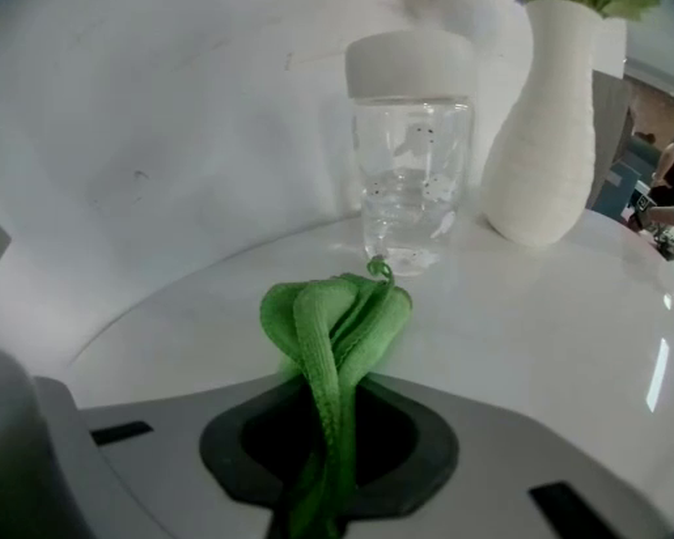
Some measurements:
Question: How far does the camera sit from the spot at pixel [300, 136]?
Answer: 6.6 in

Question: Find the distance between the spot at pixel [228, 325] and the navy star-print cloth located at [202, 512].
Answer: I can't spot any navy star-print cloth.

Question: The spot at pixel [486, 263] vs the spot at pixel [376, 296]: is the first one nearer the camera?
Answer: no

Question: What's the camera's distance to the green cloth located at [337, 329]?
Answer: 3.9 in

